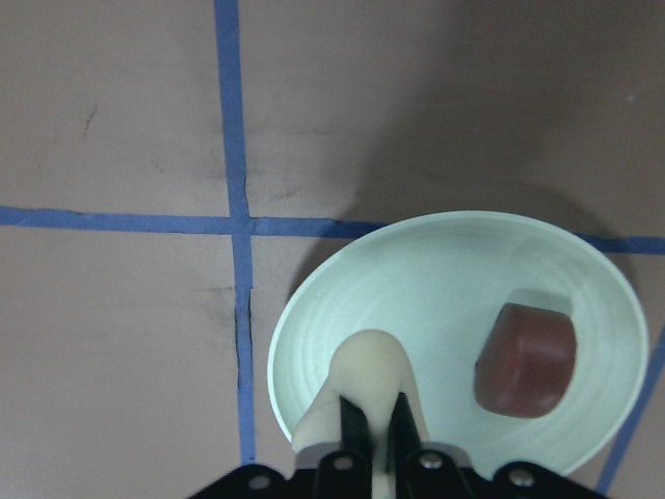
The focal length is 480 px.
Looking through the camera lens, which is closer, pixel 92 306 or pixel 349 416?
pixel 349 416

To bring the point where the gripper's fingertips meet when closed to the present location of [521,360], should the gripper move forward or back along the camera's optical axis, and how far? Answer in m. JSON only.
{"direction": "forward", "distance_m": 0.071}

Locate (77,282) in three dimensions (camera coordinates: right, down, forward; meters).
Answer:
(-0.143, 0.017, 0.267)

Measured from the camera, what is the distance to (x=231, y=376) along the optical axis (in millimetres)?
292

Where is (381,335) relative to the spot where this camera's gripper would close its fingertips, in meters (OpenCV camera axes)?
(0.003, -0.029, 0.001)

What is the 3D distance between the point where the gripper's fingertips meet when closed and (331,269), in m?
0.090

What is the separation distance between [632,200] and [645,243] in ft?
0.088

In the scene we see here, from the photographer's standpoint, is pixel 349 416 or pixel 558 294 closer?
pixel 349 416

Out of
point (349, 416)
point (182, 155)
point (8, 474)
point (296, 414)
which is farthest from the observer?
point (8, 474)

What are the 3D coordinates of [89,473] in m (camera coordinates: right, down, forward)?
(-0.170, 0.154, 0.334)

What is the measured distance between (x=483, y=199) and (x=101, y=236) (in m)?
0.198

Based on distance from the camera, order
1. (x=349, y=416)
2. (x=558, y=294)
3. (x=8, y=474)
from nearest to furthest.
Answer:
1. (x=349, y=416)
2. (x=558, y=294)
3. (x=8, y=474)

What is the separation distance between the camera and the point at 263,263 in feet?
0.847

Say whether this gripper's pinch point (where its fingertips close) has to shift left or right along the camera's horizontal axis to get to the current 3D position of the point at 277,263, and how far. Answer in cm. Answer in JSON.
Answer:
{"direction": "left", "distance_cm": 4.3}

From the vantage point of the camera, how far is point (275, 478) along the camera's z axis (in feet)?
0.350

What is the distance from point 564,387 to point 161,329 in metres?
0.218

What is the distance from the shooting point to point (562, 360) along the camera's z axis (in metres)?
0.232

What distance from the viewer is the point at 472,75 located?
213 millimetres

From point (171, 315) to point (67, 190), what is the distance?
86 mm

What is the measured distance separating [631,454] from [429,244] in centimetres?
20.7

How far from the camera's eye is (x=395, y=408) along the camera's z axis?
14.5cm

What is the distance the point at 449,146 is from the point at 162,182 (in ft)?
0.464

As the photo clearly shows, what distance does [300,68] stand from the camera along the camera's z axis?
21.4 cm

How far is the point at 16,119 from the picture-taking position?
0.229 m

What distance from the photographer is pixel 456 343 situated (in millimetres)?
271

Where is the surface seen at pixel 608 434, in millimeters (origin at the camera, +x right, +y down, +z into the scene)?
(152, 102, 267)
